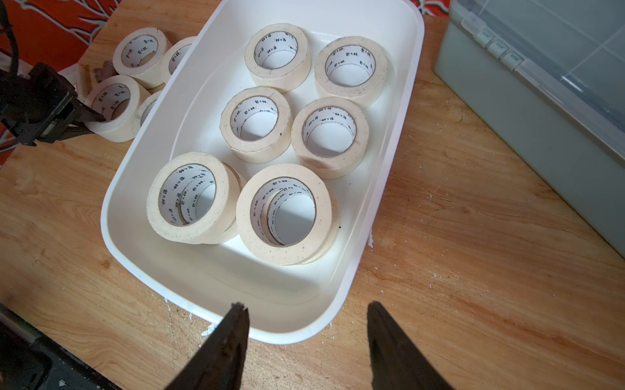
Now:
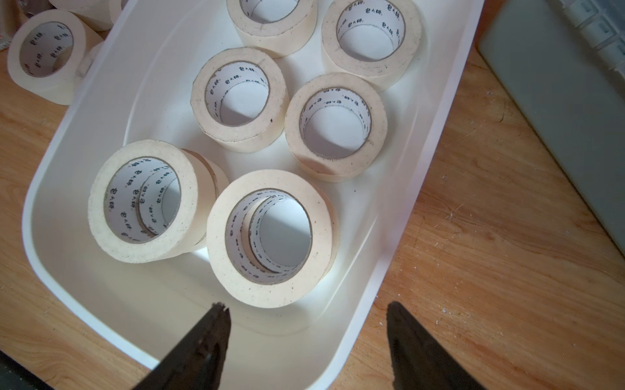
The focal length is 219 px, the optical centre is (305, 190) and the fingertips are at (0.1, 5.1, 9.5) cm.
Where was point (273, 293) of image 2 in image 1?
[288, 253]
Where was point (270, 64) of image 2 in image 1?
[277, 95]
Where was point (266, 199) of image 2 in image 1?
[279, 191]
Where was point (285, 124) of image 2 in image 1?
[291, 137]
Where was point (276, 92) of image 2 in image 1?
[283, 114]
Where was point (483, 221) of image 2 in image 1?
[458, 199]
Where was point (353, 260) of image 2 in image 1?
[351, 234]
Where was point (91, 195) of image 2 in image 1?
[149, 194]
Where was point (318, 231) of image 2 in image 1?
[320, 203]
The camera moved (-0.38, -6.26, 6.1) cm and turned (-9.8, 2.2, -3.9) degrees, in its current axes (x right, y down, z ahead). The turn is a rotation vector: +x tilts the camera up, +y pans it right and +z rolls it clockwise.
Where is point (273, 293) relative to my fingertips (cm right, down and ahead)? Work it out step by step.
Same point in image 1: (288, 253)
Lens distortion: small
Corrected for the turn = (288, 253) rotated by (9.8, -2.2, 3.9) degrees = (277, 213)
Disparity in y = 213 − 293 = -80 px
Pixels from centre = 213 − 190 = 23 px
Depth = (focal length × move down − pixels from centre × move ahead) ÷ disparity = (219 × (-6.26) − 23 × 6.1) ÷ (-80) = (-1370.94 − 140.3) ÷ (-80) = -1511.24 ÷ (-80) = 18.9 cm
Right of the camera ≈ -2.8 cm
Down from the camera ≈ 8.3 cm
From the fingertips = (right, down, depth) − fingertips = (-2.8, 8.3, 18.9) − (0.1, 5.1, 9.5) = (-2.9, 3.2, 9.4) cm
Between the fingers? no
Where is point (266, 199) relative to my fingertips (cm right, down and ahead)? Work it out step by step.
Same point in image 1: (279, 191)
Lens distortion: small
Corrected for the turn = (279, 191) rotated by (9.8, -2.2, 3.9) degrees = (271, 151)
Disparity in y = 151 − 199 = -48 px
Pixels from centre = 151 − 190 = -39 px
Depth = (focal length × move down − pixels from centre × move ahead) ÷ disparity = (219 × (-6.26) − (-39) × 6.1) ÷ (-48) = (-1370.94 − (-237.9)) ÷ (-48) = -1133.04 ÷ (-48) = 23.6 cm
Right of the camera = (x − centre x) × depth ÷ focal length = (266 − 305) × 23.6 ÷ 219 = -4.2 cm
Down from the camera = (y − centre y) × depth ÷ focal length = (199 − 190) × 23.6 ÷ 219 = 1.0 cm
From the fingertips = (right, down, depth) − fingertips = (-4.2, 1.0, 23.6) − (0.1, 5.1, 9.5) = (-4.3, -4.1, 14.1) cm
Between the fingers? no
